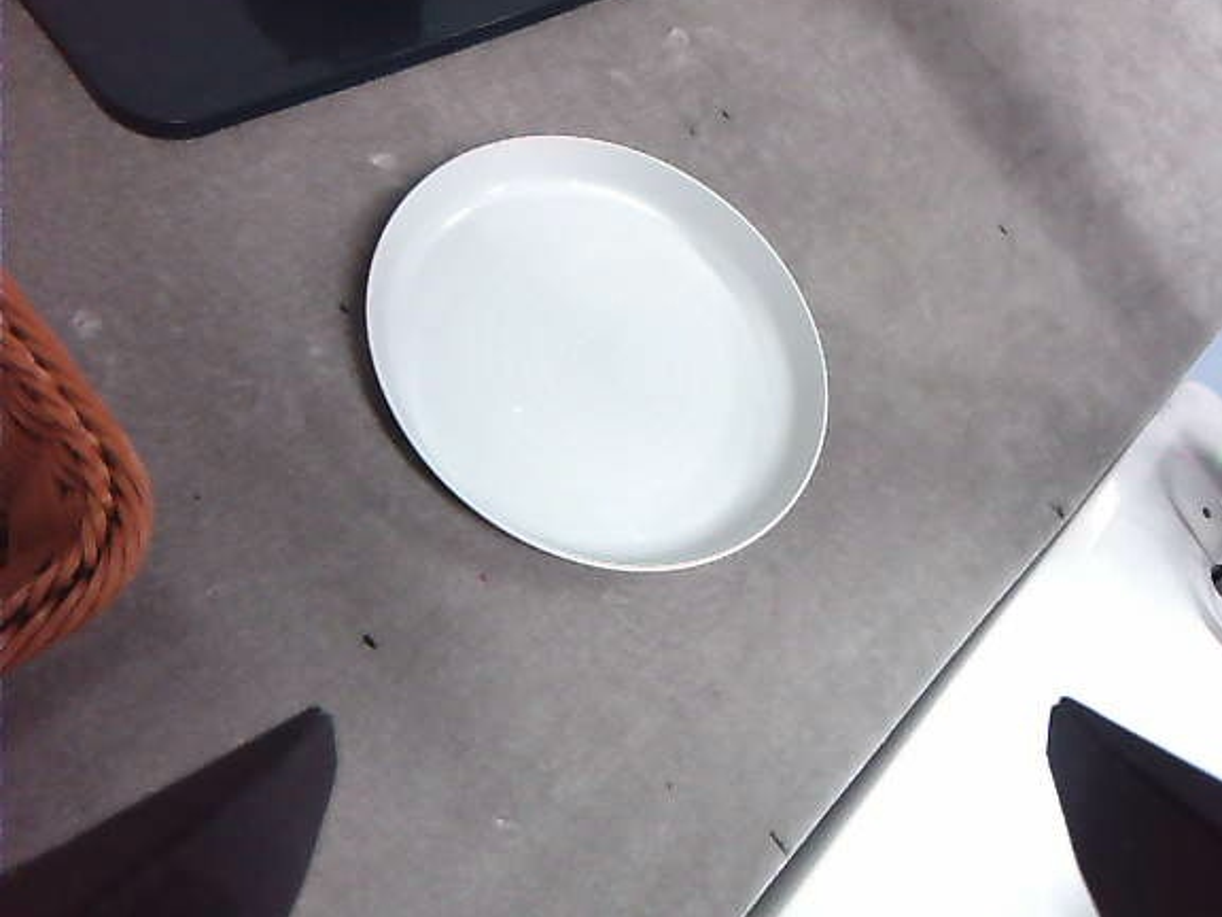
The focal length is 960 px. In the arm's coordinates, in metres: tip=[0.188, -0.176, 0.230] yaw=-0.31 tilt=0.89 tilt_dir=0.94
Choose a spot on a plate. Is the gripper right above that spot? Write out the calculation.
Plate: at (597, 349)
Going straight down, the gripper lands at: (456, 888)
Gap right in the image ~ 0.033 m
Gap up in the image ~ 0.199 m
Image right, in the arm's axes = (cos(yaw), sin(yaw)) = (cos(-0.31), sin(-0.31)) = (0.952, -0.305)
Image up, in the arm's axes = (-sin(yaw), cos(yaw)) = (0.305, 0.952)
Move = gap right * image right + gap up * image up = 0.033 * (0.952, -0.305) + 0.199 * (0.305, 0.952) = (0.092, 0.179) m
New position = tip + move = (0.188, -0.176) + (0.092, 0.179) = (0.280, 0.003) m
Length of the move = sqrt(0.092**2 + 0.179**2) = 0.201 m
Lined up (within 0.02 m)? 0.201 >= 0.02, so no
